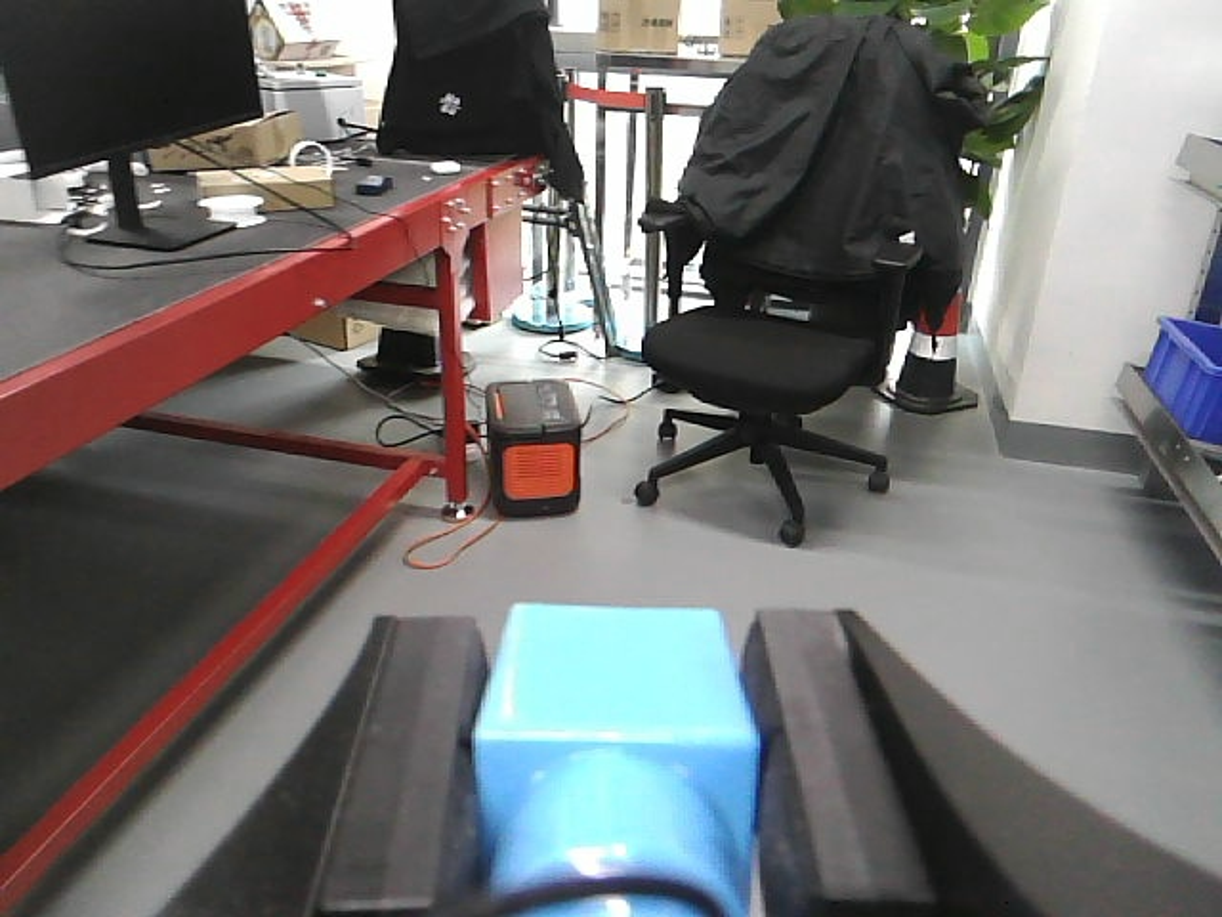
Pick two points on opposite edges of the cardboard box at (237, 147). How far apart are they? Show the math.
Physical size ~ 30.7 cm
Edge pixels: (163, 170), (300, 129)
Apparent size = sqrt((300 - 163)**2 + (170 - 129)**2) = 143 px
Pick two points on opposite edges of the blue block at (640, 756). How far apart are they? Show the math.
Physical size ~ 2.7 cm
Edge pixels: (473, 744), (759, 765)
Apparent size = sqrt((759 - 473)**2 + (765 - 744)**2) = 287 px
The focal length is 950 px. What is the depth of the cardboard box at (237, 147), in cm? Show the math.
Distance = focal length * physical size / apparent size = 950 * 30.7 / 143 = 204.0 cm
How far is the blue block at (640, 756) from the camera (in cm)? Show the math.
Distance = focal length * physical size / apparent size = 950 * 2.7 / 287 = 8.9 cm
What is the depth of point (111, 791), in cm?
136.0
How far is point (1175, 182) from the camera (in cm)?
219.1
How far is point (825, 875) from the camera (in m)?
0.073
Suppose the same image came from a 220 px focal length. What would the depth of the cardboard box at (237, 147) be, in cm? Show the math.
Distance = focal length * physical size / apparent size = 220 * 30.7 / 143 = 47.2 cm
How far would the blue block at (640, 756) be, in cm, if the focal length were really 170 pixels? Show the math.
Distance = focal length * physical size / apparent size = 170 * 2.7 / 287 = 1.6 cm
